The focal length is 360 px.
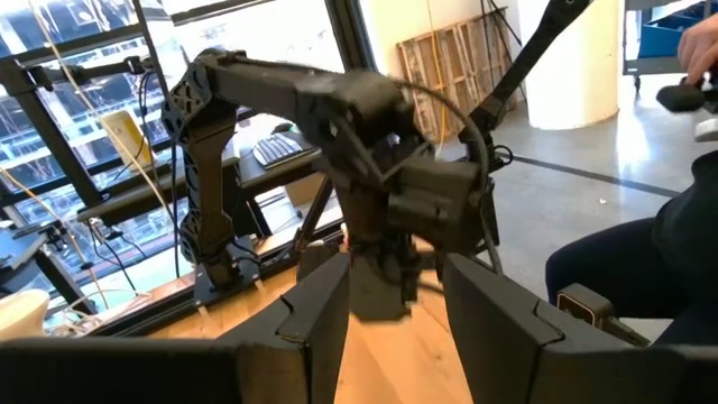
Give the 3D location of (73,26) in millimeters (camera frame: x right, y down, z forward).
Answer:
(-2110, -1309, 2624)

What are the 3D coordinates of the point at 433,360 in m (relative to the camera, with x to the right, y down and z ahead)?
(0.084, 0.183, 0.427)

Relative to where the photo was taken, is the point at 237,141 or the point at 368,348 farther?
the point at 237,141

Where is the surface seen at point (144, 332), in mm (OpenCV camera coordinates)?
(-389, 227, 641)

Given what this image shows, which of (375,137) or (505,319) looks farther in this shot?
(375,137)

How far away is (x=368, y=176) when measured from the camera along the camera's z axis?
27.9cm

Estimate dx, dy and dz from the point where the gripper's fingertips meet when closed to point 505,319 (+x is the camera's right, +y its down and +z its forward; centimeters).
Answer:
(1.7, 0.2, -4.1)

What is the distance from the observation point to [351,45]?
624 millimetres

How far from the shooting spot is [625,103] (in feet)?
11.27

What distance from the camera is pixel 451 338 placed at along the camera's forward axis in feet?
1.47

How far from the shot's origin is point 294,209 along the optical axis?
3.19 metres

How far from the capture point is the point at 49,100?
953mm

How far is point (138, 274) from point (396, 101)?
2757mm

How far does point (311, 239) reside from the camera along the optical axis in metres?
0.72

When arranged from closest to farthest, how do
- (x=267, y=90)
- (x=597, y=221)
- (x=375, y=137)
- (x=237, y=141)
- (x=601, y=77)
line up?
(x=375, y=137), (x=267, y=90), (x=237, y=141), (x=597, y=221), (x=601, y=77)

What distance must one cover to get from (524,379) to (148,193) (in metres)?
1.14

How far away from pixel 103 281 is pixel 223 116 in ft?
6.86

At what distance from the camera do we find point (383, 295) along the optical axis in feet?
1.06

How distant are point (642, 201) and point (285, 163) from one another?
2048 mm

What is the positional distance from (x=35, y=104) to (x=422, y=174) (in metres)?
1.11

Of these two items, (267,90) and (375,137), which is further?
(267,90)

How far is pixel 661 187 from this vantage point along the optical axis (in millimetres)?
2107

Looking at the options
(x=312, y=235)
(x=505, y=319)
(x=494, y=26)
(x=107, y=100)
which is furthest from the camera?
(x=494, y=26)

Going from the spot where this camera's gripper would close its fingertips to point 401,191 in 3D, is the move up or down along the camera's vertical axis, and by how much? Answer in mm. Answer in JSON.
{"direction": "up", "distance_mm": 30}

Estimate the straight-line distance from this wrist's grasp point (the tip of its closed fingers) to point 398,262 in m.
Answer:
0.22

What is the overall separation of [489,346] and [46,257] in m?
2.33

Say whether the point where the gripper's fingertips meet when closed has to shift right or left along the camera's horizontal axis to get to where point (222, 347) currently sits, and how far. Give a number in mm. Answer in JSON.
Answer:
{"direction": "left", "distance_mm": 24}
